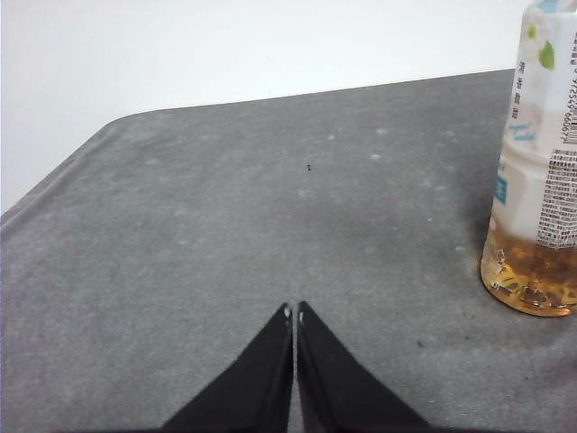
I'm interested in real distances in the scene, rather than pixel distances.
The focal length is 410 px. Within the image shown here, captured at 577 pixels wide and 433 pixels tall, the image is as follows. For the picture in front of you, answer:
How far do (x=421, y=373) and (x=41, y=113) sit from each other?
73.6cm

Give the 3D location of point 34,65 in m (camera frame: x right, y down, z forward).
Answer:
(-0.416, -0.243, 0.655)

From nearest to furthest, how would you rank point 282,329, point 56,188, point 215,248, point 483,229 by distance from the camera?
point 282,329 → point 483,229 → point 215,248 → point 56,188

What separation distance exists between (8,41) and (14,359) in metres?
0.575

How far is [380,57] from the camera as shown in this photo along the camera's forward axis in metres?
0.628

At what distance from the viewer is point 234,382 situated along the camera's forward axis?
3.14 inches

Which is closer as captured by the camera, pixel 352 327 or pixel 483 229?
pixel 352 327

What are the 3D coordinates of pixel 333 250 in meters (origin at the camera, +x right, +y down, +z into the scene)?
(0.030, 0.027, 0.329)

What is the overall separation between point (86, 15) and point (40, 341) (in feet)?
1.716

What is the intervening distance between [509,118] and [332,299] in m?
0.156

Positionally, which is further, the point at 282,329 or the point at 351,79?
the point at 351,79

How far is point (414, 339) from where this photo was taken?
24.9cm

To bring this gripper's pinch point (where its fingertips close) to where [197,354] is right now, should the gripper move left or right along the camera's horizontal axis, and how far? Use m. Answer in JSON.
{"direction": "left", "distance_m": 0.063}

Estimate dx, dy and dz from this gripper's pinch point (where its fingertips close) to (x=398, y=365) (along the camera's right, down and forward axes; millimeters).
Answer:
(58, 56, 113)

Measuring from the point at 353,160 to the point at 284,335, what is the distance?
37.3cm

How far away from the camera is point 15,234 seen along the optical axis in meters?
0.414

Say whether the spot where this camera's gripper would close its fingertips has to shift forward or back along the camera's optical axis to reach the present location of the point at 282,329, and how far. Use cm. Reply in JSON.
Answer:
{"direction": "back", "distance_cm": 2.1}

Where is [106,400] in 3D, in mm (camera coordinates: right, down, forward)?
(-111, 107, 242)

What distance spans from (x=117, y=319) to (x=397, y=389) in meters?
0.197

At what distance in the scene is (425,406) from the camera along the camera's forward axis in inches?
8.41

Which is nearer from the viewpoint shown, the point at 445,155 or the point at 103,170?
the point at 445,155

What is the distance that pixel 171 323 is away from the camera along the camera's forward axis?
286 mm

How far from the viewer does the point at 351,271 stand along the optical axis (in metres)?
0.305

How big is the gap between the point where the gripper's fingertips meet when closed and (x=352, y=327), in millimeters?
150

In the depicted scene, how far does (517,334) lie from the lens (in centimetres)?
24.3

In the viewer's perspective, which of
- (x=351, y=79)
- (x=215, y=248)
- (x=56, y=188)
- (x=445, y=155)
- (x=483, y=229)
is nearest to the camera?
(x=483, y=229)

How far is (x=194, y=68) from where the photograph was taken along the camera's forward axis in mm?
650
